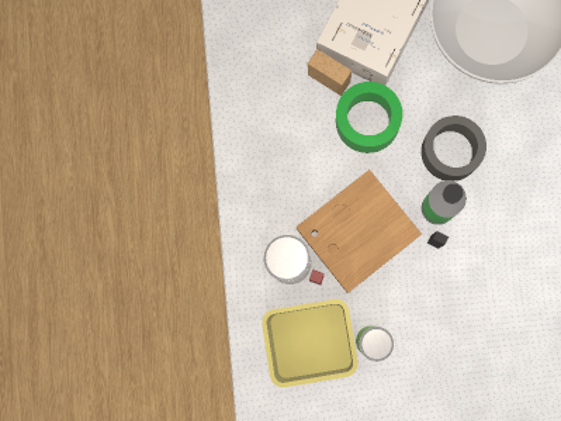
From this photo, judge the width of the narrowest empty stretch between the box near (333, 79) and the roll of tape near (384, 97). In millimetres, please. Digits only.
9
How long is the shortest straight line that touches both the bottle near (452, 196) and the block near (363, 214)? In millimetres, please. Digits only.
26
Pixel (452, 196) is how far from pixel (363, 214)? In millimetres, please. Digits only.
181
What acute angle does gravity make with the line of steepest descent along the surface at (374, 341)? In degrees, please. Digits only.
90
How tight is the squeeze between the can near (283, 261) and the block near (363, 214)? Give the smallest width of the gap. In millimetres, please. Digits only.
8
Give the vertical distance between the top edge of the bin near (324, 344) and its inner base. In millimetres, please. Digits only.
84
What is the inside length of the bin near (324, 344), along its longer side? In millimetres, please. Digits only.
126
